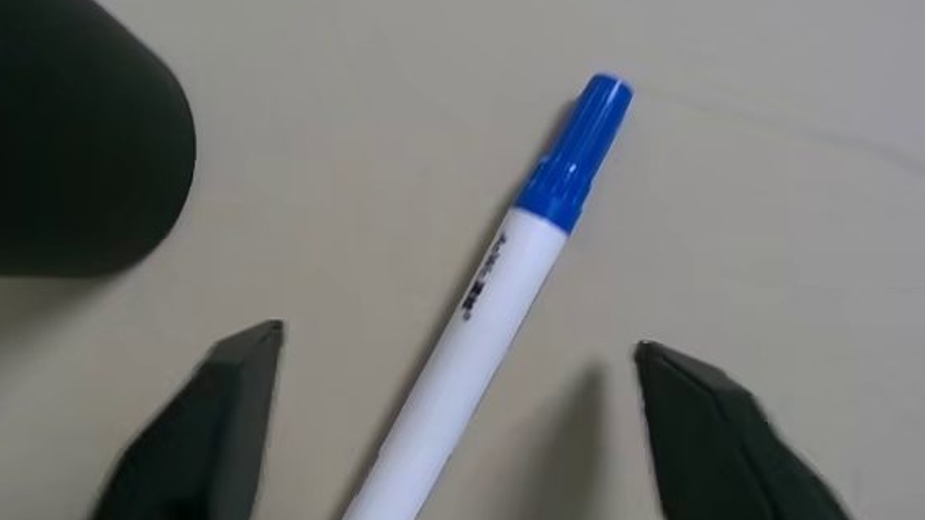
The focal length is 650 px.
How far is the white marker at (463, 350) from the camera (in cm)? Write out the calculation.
Actual span ≈ 1.4 cm
Opposite edges: (439, 337), (496, 368)
Apparent span = √((496 − 439)² + (368 − 337)²) = 65 px
Depth = focal length × actual span ÷ apparent span = 650 × 1.4 ÷ 65 = 14.0 cm
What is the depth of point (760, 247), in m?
0.14
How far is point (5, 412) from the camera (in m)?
0.17
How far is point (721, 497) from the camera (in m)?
0.09
